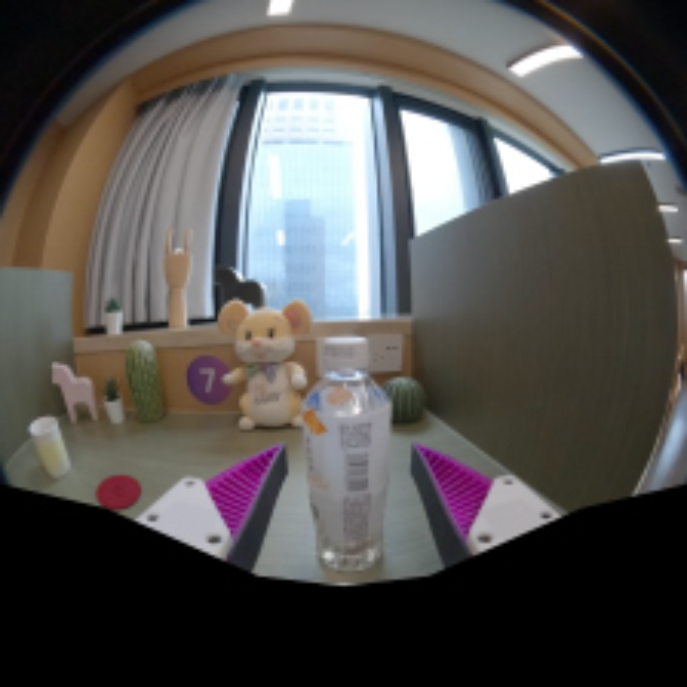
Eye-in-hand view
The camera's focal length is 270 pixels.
From where the picture was taken, point column 289, row 210 is about 1143 mm away.
The range from the camera to point column 323, row 286 is 1247 mm.
The z-distance from the camera to point column 547, row 369 is 251 mm.
The camera sees point column 473, row 326 at a depth of 405 mm.
Of point column 476, row 237 and point column 139, row 400, the more distant from the viewpoint is point column 139, row 400.
The image puts point column 219, row 197 at a depth of 944 mm.
